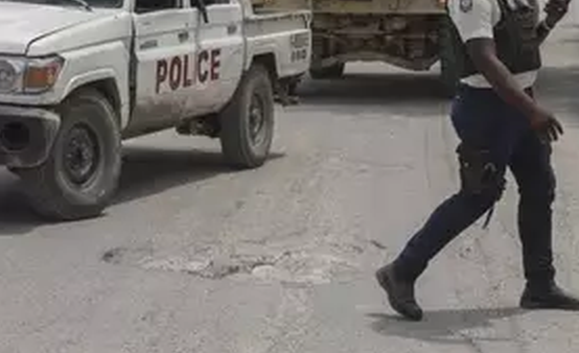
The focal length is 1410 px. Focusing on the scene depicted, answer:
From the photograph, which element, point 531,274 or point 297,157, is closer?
point 531,274

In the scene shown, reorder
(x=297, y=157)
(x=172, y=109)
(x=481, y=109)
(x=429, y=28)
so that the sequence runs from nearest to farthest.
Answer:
(x=481, y=109) < (x=172, y=109) < (x=297, y=157) < (x=429, y=28)

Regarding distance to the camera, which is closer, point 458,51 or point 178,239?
point 458,51

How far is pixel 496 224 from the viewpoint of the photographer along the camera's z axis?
28.7 feet

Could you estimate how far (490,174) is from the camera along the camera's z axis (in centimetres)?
614

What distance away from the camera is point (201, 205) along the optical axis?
9.46m

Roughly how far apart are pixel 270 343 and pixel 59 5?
3694 millimetres

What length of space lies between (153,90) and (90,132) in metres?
0.77

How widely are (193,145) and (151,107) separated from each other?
3243 millimetres

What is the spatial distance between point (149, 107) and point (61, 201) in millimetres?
1162

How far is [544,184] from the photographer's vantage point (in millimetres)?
6454

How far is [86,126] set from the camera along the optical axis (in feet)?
28.9

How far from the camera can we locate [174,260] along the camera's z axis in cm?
775

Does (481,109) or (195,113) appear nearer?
(481,109)

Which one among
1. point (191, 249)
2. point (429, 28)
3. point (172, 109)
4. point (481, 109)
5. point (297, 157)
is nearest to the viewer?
point (481, 109)

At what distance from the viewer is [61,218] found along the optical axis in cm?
870

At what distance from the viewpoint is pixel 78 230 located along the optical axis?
8.52 m

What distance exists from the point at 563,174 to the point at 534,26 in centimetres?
469

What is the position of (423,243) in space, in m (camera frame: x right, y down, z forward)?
(0.61, 0.31, 6.39)

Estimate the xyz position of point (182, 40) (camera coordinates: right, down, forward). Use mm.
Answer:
(-739, -948, 9878)

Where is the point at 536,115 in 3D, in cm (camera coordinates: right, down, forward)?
(105, -26, 592)

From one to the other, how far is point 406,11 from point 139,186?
6.31m

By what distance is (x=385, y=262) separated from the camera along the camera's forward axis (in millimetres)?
7725
